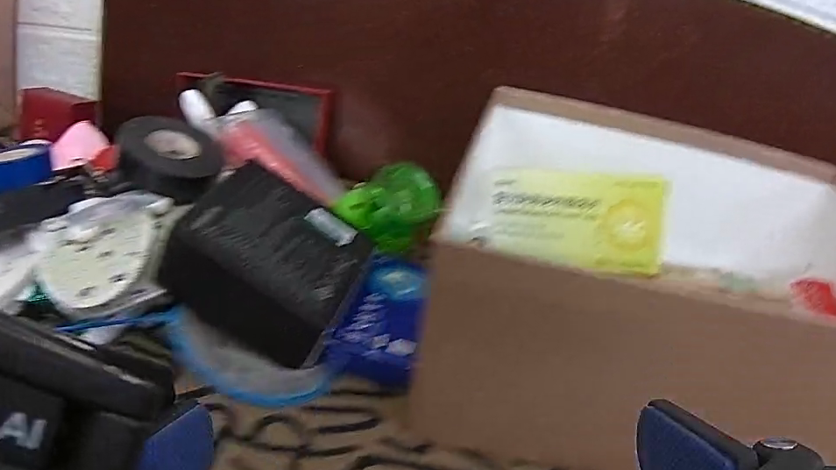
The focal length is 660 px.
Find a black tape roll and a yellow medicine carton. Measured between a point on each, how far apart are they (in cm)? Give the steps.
Black tape roll: pixel (171, 156), depth ≈ 40.2 cm
Yellow medicine carton: pixel (577, 218), depth ≈ 42.8 cm
Offset in the image plane ≈ 27.0 cm
Depth offset = 42.8 - 40.2 = 2.6 cm
Straight-line distance = √(offset in the image plane² + depth offset²) = √(27.0² + 2.6²) = 27.1 cm
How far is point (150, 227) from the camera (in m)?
0.36
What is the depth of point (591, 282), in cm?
26.2
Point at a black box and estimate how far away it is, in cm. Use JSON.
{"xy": [270, 262], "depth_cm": 34.3}
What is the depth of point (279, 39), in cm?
51.7
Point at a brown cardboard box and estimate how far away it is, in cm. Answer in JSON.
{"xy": [628, 355], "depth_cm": 27.6}
